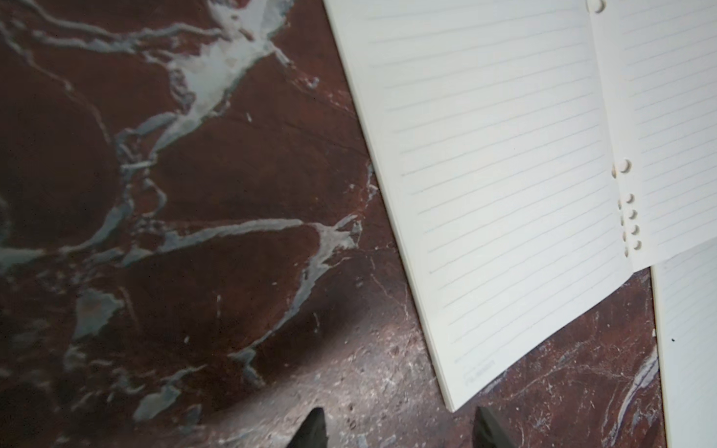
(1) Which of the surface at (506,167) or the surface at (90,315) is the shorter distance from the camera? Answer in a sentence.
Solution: Between the surface at (506,167) and the surface at (90,315), the one that comes first in depth is the surface at (90,315).
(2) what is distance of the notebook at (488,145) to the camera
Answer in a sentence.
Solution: In this image, the depth of the notebook at (488,145) is roughly 14.9 cm.
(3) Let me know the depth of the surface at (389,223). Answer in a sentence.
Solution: By my estimate, the surface at (389,223) is 13.5 cm from the camera.
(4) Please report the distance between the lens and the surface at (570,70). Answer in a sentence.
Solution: The surface at (570,70) sits 16.4 cm from the camera.
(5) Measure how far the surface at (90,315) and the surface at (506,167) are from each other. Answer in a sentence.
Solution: A straight line from the surface at (90,315) to the surface at (506,167) would be 16.5 cm long.
